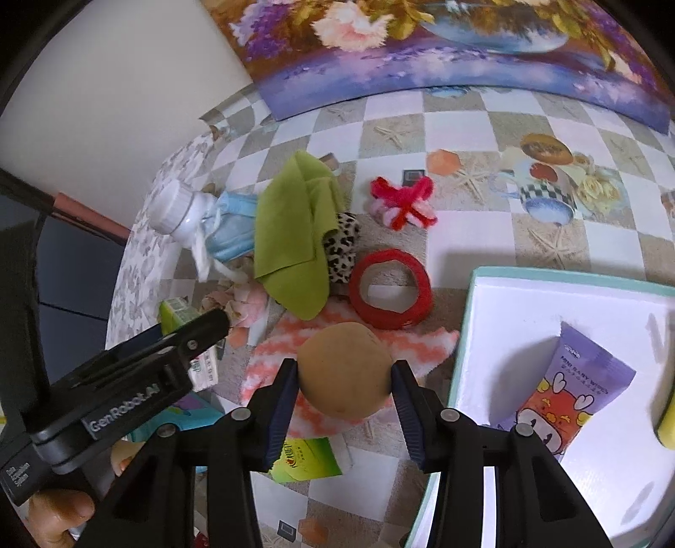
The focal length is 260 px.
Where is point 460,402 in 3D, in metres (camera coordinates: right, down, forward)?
(0.075, 0.066, 0.142)

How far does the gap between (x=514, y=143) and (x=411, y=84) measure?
13.9 cm

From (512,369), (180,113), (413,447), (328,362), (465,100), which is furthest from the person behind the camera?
(180,113)

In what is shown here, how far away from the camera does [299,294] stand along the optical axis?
0.598ft

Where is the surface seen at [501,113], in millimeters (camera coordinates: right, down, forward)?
(155, -179, 168)

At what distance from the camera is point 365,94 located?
0.239m

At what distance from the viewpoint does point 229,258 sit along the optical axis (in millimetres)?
195

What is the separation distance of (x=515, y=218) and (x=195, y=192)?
264 millimetres

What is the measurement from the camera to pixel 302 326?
0.190m

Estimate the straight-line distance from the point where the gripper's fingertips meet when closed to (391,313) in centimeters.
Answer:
5.4

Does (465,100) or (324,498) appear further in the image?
(465,100)

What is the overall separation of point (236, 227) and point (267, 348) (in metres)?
0.099

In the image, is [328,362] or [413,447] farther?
[328,362]

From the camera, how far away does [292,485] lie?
0.578ft

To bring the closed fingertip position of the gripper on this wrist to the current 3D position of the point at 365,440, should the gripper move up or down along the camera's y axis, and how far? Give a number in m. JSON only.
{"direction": "down", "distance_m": 0.066}

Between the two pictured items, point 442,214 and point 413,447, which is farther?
point 442,214

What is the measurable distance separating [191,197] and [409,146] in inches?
7.84

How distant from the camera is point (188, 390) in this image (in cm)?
8.5

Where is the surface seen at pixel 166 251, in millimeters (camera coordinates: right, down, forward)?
(-284, -75, 346)

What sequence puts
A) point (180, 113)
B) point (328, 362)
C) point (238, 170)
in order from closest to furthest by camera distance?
1. point (328, 362)
2. point (238, 170)
3. point (180, 113)

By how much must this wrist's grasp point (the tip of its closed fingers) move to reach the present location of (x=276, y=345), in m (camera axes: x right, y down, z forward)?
(-0.049, -0.001, 0.052)

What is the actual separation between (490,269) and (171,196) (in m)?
0.240

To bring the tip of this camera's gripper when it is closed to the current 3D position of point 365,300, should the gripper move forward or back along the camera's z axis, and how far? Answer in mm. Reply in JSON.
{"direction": "forward", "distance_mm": 59}

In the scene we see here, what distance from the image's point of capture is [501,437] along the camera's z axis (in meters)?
0.064

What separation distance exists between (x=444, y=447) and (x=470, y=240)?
0.476 ft

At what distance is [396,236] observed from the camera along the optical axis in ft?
0.621

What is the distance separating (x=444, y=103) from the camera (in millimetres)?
196
